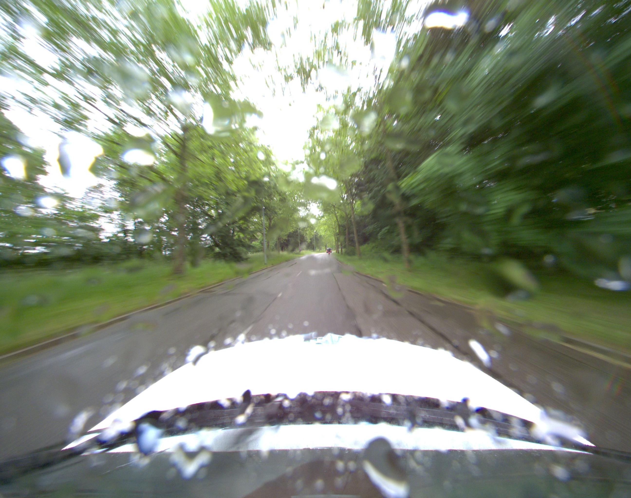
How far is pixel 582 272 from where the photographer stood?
21.0 ft

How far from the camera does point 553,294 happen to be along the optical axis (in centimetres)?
513

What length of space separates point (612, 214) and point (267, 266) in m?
20.7

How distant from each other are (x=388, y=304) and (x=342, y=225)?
119 feet

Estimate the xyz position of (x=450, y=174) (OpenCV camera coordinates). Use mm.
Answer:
(2963, -1632, 5377)

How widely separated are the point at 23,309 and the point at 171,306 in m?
3.47

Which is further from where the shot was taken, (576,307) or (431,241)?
(431,241)

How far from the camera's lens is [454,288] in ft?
22.1

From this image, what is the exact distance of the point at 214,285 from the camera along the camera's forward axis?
36.9 feet

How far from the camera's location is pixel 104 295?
8.25 m

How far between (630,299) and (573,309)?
1.20 m

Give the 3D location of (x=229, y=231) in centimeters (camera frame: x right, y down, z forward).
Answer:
(-800, -137, 2084)

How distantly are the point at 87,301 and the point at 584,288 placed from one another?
1293 centimetres

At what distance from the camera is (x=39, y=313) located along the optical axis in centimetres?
594

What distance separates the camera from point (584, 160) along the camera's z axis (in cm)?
565

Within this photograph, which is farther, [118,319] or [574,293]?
[118,319]

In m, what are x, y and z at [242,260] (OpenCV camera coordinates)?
(-7.82, 1.24, 23.87)

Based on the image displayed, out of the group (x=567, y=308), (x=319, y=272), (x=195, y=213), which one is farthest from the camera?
(x=195, y=213)

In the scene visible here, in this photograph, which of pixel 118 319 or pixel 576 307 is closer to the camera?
pixel 576 307

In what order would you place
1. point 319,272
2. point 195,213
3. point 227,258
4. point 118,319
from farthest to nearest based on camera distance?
point 227,258 → point 195,213 → point 319,272 → point 118,319

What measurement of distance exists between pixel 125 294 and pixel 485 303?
11.2m

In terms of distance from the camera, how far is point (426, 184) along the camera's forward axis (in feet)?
21.7

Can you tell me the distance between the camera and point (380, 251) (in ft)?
69.9
